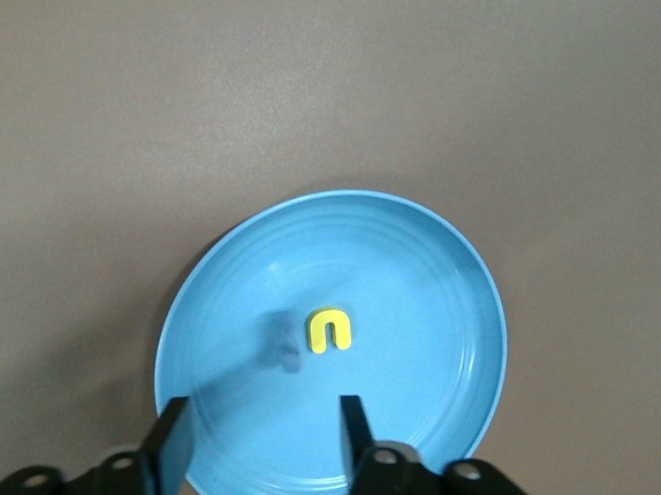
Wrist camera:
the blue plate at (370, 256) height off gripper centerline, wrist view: 0.05 m up
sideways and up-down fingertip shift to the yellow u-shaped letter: 0.03 m right; 0.01 m up
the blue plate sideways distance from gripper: 0.05 m right
